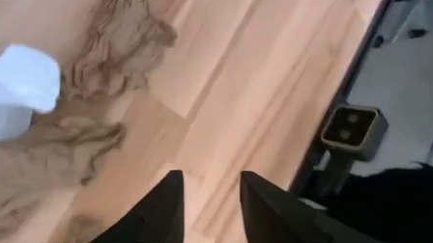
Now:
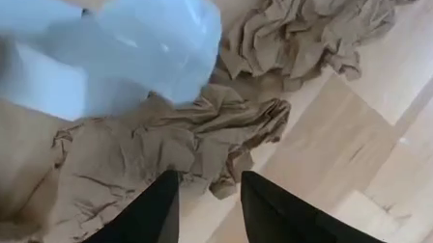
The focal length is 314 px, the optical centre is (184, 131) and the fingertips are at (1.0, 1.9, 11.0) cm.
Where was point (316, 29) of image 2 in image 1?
[120, 64]
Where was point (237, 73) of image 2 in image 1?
[71, 96]
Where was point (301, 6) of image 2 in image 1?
[109, 51]
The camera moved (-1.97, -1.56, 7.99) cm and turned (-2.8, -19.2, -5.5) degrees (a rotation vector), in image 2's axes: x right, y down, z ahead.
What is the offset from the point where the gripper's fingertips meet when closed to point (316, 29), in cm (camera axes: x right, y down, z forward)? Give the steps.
In image 1: (120, 64)
Lens distortion: small
Without the rotation = (120, 64) rotated by (2.8, 19.2, 5.5) degrees = (234, 47)
Parallax in x = 234 − 316 = -82 px
Pixels from centre = 234 − 184 = 50 px
Depth = (focal length × move right − pixels from centre × move ahead) ÷ parallax = (314 × (-1.97) − 50 × 7.99) ÷ (-82) = (-618.58 − 399.5) ÷ (-82) = -1018.08 ÷ (-82) = 12.4 cm
Right of the camera = (x − centre x) × depth ÷ focal length = (316 − 184) × 12.4 ÷ 314 = 5.2 cm
Down from the camera = (y − centre y) × depth ÷ focal length = (29 − 131) × 12.4 ÷ 314 = -4.0 cm
Offset = (right, down, depth) − fingertips = (5.2, -4.0, 12.4) − (1.0, 1.9, 11.0) = (4.2, -5.9, 1.4) cm
Would closing now pinch that exact spot? no
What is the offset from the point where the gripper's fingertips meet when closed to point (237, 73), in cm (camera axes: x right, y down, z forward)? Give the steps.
In image 1: (71, 96)
Lens distortion: small
Without the rotation = (71, 96) rotated by (2.8, 19.2, 5.5) degrees = (185, 77)
Parallax in x = 185 − 237 = -52 px
Pixels from centre = 185 − 184 = 1 px
Depth = (focal length × move right − pixels from centre × move ahead) ÷ parallax = (314 × (-1.97) − 1 × 7.99) ÷ (-52) = (-618.58 − 7.99) ÷ (-52) = -626.57 ÷ (-52) = 12.0 cm
Right of the camera = (x − centre x) × depth ÷ focal length = (237 − 184) × 12.0 ÷ 314 = 2.0 cm
Down from the camera = (y − centre y) × depth ÷ focal length = (73 − 131) × 12.0 ÷ 314 = -2.2 cm
Offset = (right, down, depth) − fingertips = (2.0, -2.2, 12.0) − (1.0, 1.9, 11.0) = (1.0, -4.1, 1.0) cm
Would closing now pinch that exact spot? no
